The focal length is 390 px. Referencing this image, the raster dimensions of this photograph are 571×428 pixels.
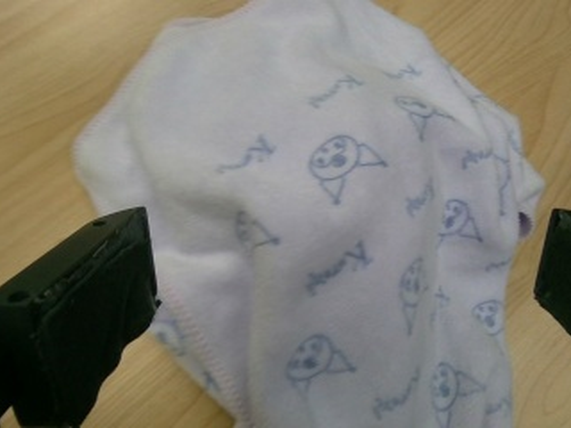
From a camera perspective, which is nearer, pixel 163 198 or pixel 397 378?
pixel 397 378

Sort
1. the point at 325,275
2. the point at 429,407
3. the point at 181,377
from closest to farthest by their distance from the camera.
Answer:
the point at 325,275 < the point at 429,407 < the point at 181,377

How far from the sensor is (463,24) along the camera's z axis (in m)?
0.25

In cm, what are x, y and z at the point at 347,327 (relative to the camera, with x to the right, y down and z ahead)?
(2.3, 4.2, 14.2)

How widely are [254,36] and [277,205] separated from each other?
0.10m

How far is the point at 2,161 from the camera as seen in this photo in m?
0.20

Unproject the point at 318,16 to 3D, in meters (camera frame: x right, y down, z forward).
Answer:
(0.018, -0.106, 0.206)

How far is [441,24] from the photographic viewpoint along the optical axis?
24.7 cm

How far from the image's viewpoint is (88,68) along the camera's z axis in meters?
0.22

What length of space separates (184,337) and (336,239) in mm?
80

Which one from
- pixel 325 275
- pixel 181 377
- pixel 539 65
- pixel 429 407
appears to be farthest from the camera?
pixel 539 65

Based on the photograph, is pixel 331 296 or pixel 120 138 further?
pixel 120 138

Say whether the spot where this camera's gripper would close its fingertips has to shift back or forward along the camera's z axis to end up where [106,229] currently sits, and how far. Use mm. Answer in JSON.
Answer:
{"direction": "back", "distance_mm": 34}

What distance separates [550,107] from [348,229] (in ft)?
0.63

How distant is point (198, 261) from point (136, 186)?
4.8 cm

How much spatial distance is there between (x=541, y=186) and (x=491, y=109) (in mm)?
51

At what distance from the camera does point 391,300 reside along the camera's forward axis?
145 mm

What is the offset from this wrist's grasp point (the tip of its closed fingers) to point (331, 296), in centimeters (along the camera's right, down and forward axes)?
(0.1, 2.4, 2.7)

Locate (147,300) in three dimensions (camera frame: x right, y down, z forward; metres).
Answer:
(-0.030, 0.019, 0.087)

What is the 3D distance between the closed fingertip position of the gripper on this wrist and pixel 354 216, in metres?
0.03

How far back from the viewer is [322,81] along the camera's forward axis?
6.87 inches

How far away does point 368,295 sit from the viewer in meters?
0.14

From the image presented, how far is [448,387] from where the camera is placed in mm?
168

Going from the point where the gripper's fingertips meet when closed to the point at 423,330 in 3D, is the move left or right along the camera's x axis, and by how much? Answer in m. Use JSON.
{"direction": "right", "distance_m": 0.042}

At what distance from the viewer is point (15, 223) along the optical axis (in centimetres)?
19.6

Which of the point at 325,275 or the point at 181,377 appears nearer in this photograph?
the point at 325,275
